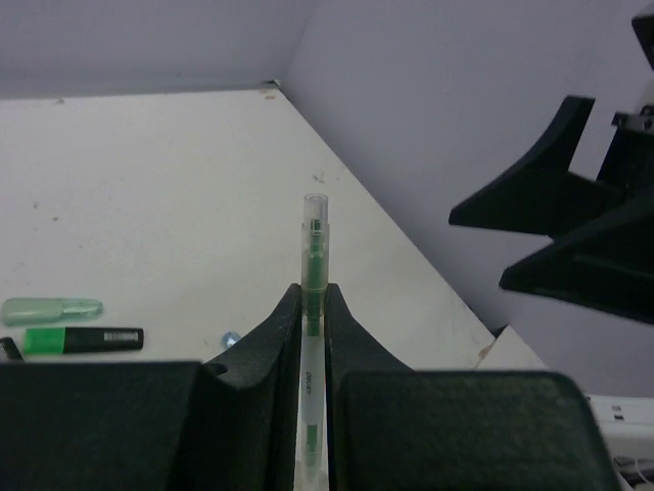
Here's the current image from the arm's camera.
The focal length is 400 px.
Prompt: Estimate the camera's range to point (366,87). In cm, please.
Response: 81.4 cm

Prompt: Estimate the camera's range to point (221,85). In cm, please.
Response: 82.1 cm

Prompt: Estimate the camera's range to point (371,279). In cm, please.
Response: 67.4 cm

Prompt: Estimate the camera's range to point (103,140). In cm, please.
Response: 57.3 cm

Prompt: Estimate the camera's range to point (284,110). In cm, please.
Response: 85.6 cm

Prompt: Estimate the camera's range to point (578,55). In cm, please.
Response: 57.6 cm

Prompt: what depth is point (319,91) at
In cm, please.
Response: 88.9 cm

Prompt: How far is point (319,91) away from point (103,140)? In cm, please.
Response: 47.9 cm

